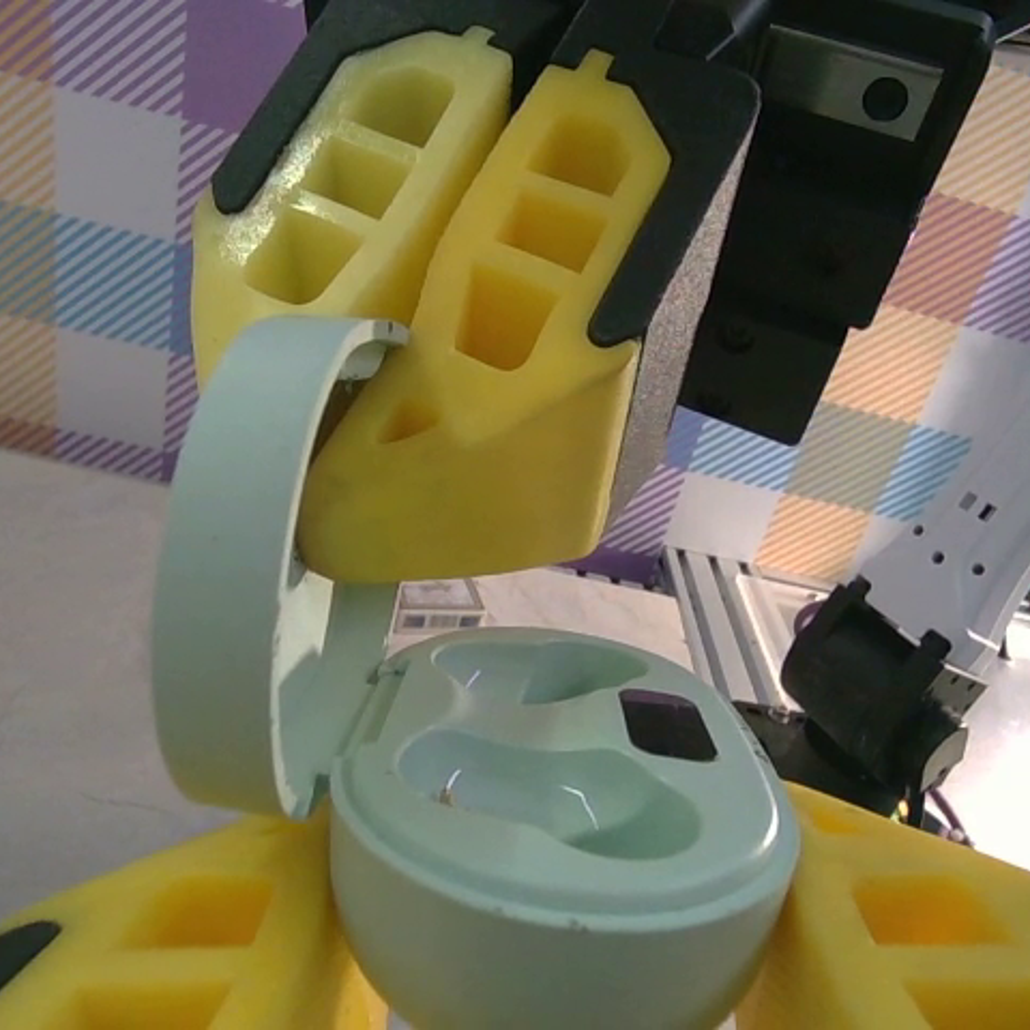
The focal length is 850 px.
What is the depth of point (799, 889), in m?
0.07
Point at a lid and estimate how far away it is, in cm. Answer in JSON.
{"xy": [256, 634], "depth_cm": 6.3}
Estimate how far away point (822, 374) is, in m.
0.14
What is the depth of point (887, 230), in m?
0.13
